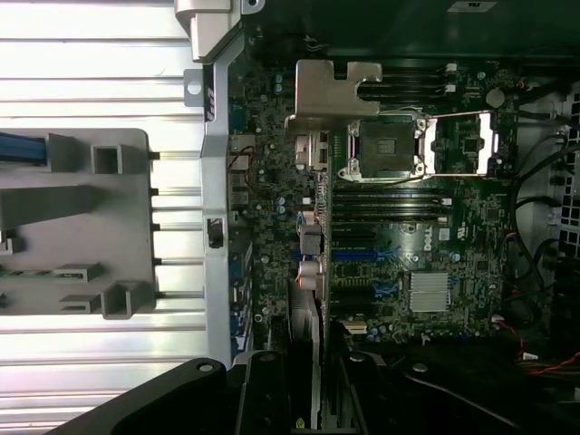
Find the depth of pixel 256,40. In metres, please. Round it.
Maybe 0.31 m.
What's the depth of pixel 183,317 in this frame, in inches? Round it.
Maybe 16 in.
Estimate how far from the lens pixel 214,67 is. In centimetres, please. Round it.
Approximately 24 cm.
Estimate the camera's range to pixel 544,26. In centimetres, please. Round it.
Around 30 cm.
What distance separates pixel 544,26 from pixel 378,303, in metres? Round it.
It comes to 0.30 m.
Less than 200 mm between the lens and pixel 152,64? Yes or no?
No
